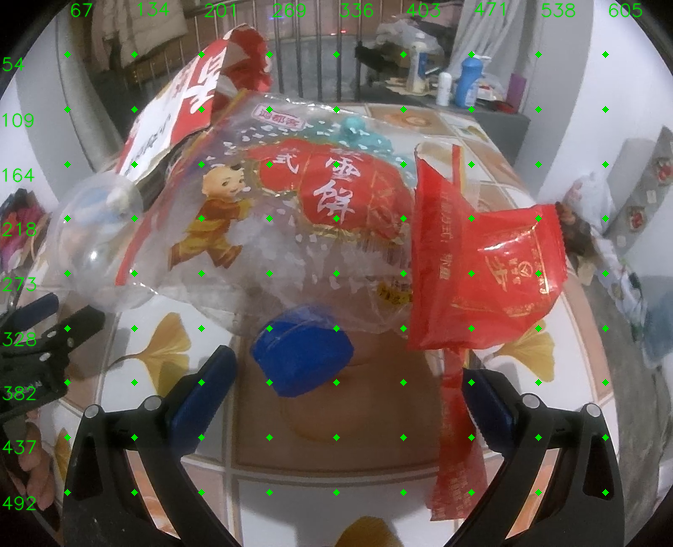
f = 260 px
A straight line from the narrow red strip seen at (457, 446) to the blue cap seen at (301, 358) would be 7.0 cm long.
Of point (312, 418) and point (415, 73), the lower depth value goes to point (312, 418).
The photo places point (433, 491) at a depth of 7.3 cm.
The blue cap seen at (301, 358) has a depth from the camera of 6.9 cm.
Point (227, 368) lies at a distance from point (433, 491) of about 9.6 cm.
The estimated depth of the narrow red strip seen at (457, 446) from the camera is 7.8 cm.
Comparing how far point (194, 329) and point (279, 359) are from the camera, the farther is point (194, 329).
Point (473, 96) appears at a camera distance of 52.8 cm.
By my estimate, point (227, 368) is 8.9 cm from the camera.
